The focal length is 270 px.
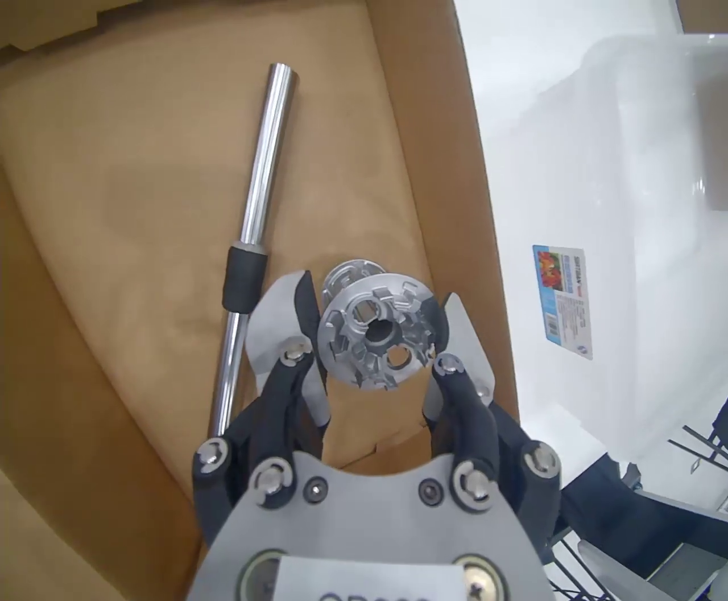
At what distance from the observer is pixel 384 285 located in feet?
0.385

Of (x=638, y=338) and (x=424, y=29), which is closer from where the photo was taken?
(x=424, y=29)

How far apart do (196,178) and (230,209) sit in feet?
0.072

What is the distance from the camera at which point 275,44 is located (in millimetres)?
132

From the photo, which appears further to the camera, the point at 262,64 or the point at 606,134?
the point at 606,134

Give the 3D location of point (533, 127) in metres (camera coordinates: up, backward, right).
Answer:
(0.122, -0.183, 0.126)

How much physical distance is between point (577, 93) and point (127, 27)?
28.5 centimetres

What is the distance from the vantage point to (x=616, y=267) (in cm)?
23.4

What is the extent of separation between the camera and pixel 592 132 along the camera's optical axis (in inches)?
7.73

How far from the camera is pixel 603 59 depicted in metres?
0.185

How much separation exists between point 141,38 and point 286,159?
87mm

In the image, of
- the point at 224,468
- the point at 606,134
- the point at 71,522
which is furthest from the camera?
the point at 606,134

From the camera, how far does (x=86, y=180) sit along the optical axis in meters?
0.128

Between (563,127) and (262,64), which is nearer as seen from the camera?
(262,64)

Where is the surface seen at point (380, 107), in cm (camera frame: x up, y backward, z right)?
(11.1, -15.4, 1.6)

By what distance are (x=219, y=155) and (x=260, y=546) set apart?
16.2cm

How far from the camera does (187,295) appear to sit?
15.4 centimetres

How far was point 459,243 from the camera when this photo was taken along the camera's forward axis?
0.156 metres

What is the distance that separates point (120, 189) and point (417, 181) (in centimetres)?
16.5

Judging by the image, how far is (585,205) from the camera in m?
0.210

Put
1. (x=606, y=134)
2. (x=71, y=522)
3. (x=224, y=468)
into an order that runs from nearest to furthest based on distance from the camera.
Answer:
(x=224, y=468) < (x=71, y=522) < (x=606, y=134)

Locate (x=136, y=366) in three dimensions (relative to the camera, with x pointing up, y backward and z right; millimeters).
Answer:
(-39, -156, -129)

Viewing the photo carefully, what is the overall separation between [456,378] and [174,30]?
0.199m
